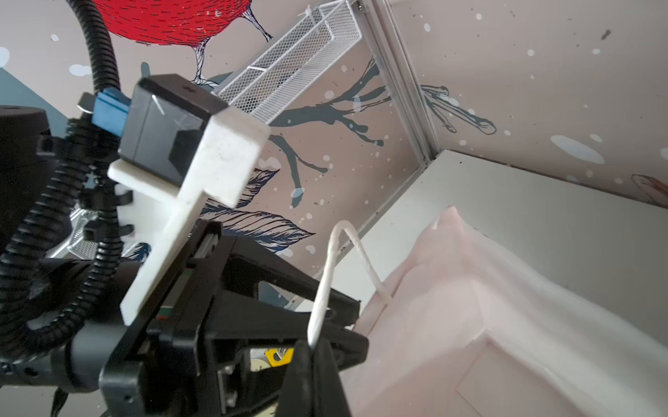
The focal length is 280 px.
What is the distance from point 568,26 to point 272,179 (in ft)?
1.477

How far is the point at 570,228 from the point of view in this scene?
1.351 feet

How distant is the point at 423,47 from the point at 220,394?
54.3 centimetres

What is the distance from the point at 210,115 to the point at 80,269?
11.0cm

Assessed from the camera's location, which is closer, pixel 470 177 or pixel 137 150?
pixel 137 150

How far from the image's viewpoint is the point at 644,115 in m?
0.340

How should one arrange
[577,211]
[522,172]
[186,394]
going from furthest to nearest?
[522,172], [577,211], [186,394]

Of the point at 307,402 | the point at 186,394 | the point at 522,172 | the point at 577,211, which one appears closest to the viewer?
the point at 307,402

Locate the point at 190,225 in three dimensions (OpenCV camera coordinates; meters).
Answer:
(-0.059, 0.007, 0.112)

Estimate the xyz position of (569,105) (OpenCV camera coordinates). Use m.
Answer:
(0.309, -0.128, 0.389)

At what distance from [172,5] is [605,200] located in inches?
25.30

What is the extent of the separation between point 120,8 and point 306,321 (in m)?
0.441

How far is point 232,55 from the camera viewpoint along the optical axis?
414 millimetres

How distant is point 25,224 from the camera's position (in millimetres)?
87

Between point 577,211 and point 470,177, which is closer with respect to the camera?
point 577,211

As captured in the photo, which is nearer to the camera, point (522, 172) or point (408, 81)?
point (522, 172)

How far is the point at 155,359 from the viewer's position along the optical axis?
10.2 centimetres

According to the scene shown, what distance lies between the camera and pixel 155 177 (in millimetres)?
100

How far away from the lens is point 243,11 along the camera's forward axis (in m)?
0.400

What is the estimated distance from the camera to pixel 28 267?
87 millimetres

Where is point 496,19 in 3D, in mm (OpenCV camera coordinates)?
(212, -233, 374)

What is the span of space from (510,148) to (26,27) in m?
0.712

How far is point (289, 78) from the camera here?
0.407 m
